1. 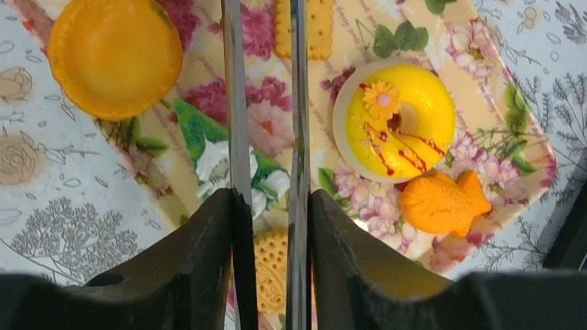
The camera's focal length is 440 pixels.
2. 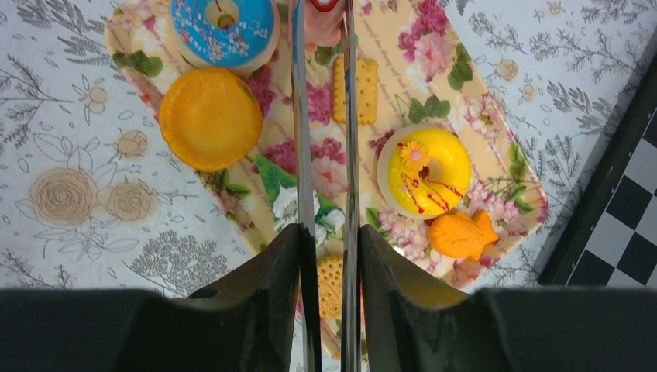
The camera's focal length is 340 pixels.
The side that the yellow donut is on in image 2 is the left.
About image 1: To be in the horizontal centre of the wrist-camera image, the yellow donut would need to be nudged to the right.
